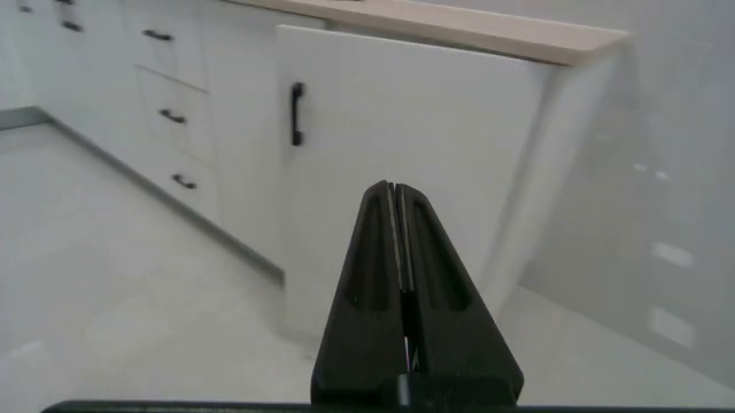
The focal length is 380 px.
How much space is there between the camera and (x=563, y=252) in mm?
1129

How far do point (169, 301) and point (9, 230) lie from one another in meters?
0.731

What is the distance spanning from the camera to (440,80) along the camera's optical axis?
560mm

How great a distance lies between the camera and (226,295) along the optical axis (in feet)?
3.680

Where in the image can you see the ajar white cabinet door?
[459, 149]

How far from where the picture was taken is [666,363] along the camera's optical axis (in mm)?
1044

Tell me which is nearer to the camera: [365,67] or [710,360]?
[365,67]

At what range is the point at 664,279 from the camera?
984 millimetres

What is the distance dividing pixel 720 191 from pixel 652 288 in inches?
12.06

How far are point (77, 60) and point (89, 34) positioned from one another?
20.8 cm

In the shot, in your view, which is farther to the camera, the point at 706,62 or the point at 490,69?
the point at 706,62

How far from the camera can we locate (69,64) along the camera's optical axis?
4.924 feet

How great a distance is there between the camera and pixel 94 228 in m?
1.345

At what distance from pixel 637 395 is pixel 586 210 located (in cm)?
48.8

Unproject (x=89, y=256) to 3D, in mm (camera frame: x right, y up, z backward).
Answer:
(-916, -157, -1218)

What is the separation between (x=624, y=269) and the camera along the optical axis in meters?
1.038

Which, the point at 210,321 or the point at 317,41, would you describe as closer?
the point at 317,41

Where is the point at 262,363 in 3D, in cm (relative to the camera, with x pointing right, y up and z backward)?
(-26.2, -38.7, -93.2)
